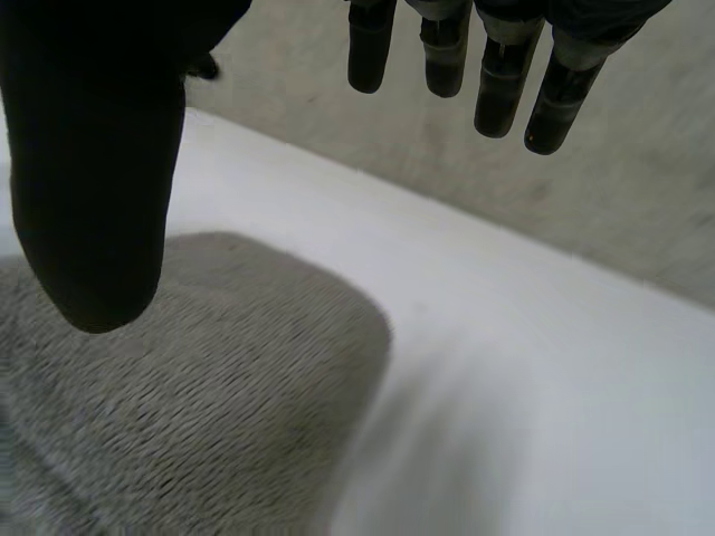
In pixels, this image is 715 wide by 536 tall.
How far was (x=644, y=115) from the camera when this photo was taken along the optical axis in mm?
551

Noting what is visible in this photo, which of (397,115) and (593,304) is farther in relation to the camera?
(397,115)

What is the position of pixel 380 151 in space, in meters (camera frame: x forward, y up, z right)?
(0.759, 0.195, 0.046)

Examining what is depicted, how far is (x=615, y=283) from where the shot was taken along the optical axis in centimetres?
58.9

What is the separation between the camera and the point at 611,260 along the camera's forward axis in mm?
617

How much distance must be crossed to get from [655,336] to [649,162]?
0.232 m

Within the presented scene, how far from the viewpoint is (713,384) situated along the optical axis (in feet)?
1.365

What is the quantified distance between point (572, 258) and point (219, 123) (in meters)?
0.694

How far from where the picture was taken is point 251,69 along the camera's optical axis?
85.1cm

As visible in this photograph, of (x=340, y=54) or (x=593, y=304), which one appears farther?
(x=340, y=54)

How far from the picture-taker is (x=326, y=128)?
2.629ft

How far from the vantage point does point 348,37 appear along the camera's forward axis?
2.390 ft

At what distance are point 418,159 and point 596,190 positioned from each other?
0.269 m

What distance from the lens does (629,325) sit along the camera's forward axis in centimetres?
49.2

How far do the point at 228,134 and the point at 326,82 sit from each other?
0.211 m

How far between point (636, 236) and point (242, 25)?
76.4 cm

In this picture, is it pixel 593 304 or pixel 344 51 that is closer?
pixel 593 304

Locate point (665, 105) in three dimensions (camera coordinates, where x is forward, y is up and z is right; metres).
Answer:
(0.538, 0.196, 0.385)

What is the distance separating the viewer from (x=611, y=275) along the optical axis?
2.021 ft

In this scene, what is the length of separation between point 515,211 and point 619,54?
23.7 centimetres

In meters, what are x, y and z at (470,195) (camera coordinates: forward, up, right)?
(0.698, 0.108, 0.186)
